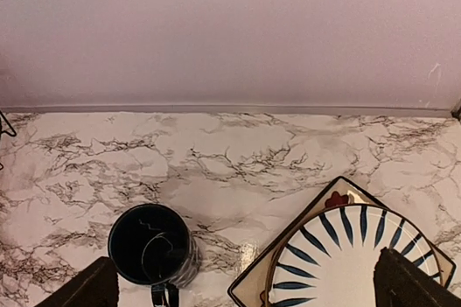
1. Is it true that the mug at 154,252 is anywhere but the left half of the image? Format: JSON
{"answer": "no"}
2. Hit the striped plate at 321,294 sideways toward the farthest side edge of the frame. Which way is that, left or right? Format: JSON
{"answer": "left"}
